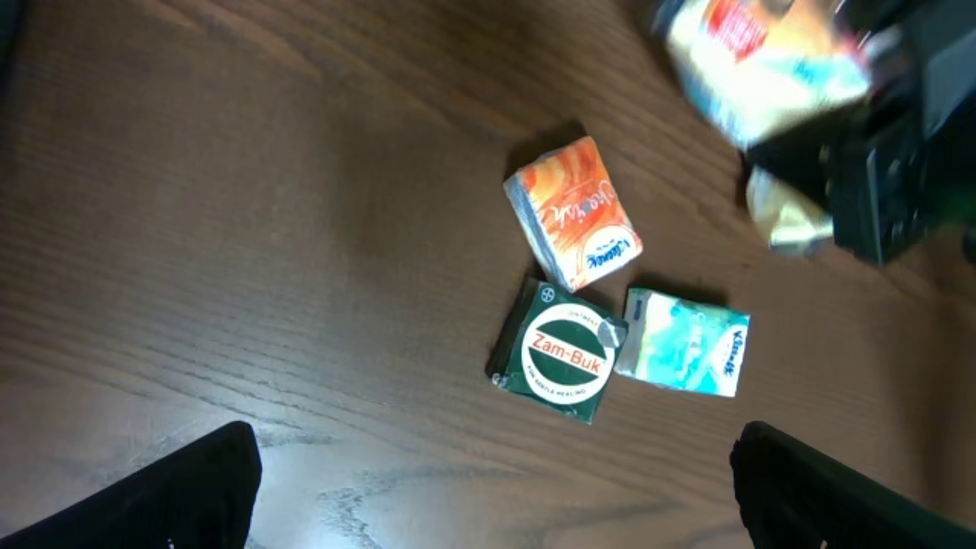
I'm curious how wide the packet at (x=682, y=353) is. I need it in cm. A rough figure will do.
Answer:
around 5 centimeters
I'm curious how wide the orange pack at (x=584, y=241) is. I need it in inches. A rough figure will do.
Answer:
around 2 inches
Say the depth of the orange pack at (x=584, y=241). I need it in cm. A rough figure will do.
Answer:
around 27 centimeters
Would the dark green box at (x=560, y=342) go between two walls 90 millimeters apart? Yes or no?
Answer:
yes
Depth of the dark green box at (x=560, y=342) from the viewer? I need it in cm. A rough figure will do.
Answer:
around 27 centimeters
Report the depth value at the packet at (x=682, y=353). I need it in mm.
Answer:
around 288 millimeters
